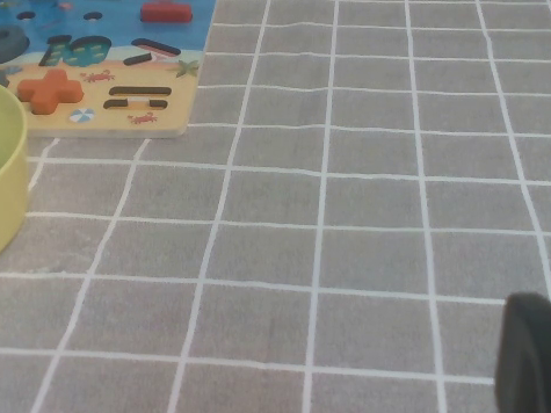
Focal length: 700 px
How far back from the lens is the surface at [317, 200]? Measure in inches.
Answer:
The surface at [317, 200] sits about 13.6 inches away.
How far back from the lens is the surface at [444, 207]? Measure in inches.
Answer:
The surface at [444, 207] sits about 13.2 inches away.
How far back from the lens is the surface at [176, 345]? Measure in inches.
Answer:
The surface at [176, 345] sits about 11.1 inches away.
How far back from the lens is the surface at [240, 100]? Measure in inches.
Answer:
The surface at [240, 100] sits about 16.4 inches away.
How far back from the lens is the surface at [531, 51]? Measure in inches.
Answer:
The surface at [531, 51] sits about 17.3 inches away.
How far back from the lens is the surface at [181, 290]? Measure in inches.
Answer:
The surface at [181, 290] sits about 12.0 inches away.
